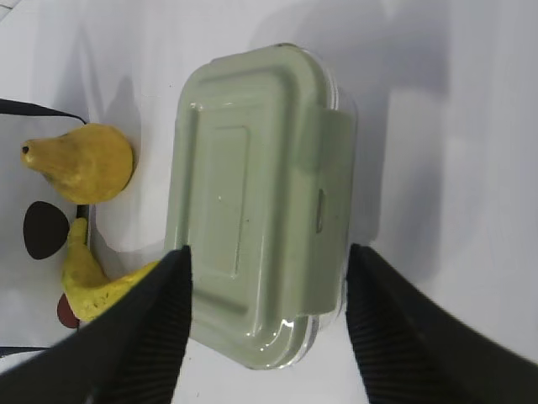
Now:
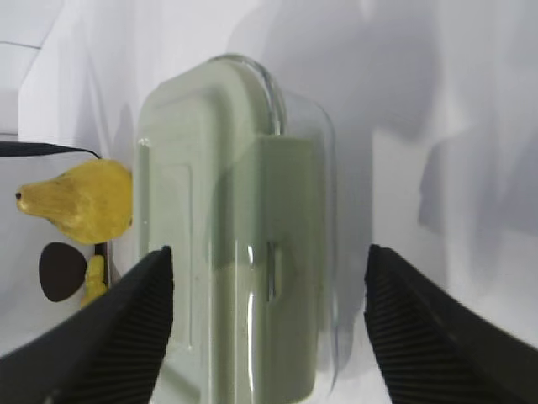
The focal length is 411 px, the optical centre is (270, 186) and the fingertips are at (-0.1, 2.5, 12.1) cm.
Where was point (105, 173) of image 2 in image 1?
[108, 138]
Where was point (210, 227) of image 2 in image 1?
[270, 178]
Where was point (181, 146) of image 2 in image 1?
[242, 112]
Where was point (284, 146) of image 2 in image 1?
[338, 117]
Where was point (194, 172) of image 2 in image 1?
[253, 133]
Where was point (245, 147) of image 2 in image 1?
[309, 116]
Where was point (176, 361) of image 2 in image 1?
[218, 287]
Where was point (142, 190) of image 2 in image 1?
[189, 147]
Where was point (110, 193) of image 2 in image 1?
[112, 156]
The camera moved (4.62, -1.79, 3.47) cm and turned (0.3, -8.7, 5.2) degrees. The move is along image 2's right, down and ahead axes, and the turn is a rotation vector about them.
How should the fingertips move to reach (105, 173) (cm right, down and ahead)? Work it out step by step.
Match in image 1: (108, 138)
Lens distortion: small
With the camera's turn undone = (108, 138) rotated by (-0.3, 8.7, -5.2) degrees = (173, 154)
Disparity in x = 173 − 105 = 68 px
Pixels from centre = 173 − 270 = -97 px
Depth = (focal length × move right − pixels from centre × move ahead) / disparity = (411 × 4.62 − (-97) × 3.47) / 68 = (1898.82 − (-336.59)) / 68 = 2235.41 / 68 = 32.9 cm
Right of the camera = (x − centre x) × depth / focal length = (105 − 270) × 32.9 / 411 = -13.2 cm
Down from the camera = (y − centre y) × depth / focal length = (173 − 186) × 32.9 / 411 = -1.0 cm
From the fingertips = (right, down, depth) − fingertips = (-13.2, -1.0, 32.9) − (-0.1, 2.5, 12.1) = (-13.1, -3.5, 20.8) cm
Would closing now pinch that exact spot? no
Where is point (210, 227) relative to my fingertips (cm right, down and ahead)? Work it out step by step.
Match in image 1: (270, 178)
Lens distortion: small
With the camera's turn undone = (270, 178) rotated by (-0.3, 8.7, -5.2) degrees = (332, 177)
Disparity in x = 332 − 210 = 122 px
Pixels from centre = 332 − 270 = 62 px
Depth = (focal length × move right − pixels from centre × move ahead) / disparity = (411 × 4.62 − 62 × 3.47) / 122 = (1898.82 − 215.14) / 122 = 1683.68 / 122 = 13.8 cm
Right of the camera = (x − centre x) × depth / focal length = (210 − 270) × 13.8 / 411 = -2.0 cm
Down from the camera = (y − centre y) × depth / focal length = (227 − 186) × 13.8 / 411 = 1.4 cm
From the fingertips = (right, down, depth) − fingertips = (-2.0, 1.4, 13.8) − (-0.1, 2.5, 12.1) = (-1.9, -1.1, 1.7) cm
Would closing now pinch that exact spot? no
